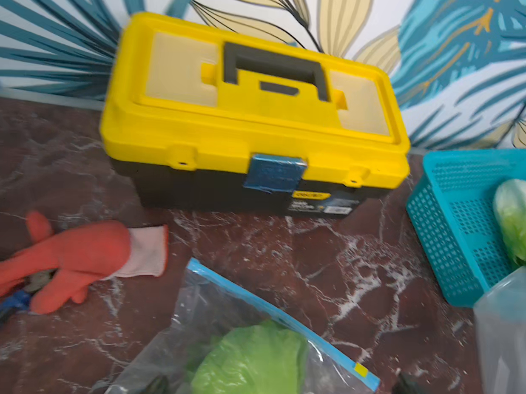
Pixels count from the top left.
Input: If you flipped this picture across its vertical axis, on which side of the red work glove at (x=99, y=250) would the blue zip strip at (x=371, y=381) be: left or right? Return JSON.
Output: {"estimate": "left"}
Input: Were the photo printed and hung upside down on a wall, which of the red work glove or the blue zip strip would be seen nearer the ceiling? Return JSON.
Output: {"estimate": "the blue zip strip"}
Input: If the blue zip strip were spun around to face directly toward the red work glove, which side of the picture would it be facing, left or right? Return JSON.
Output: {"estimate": "left"}
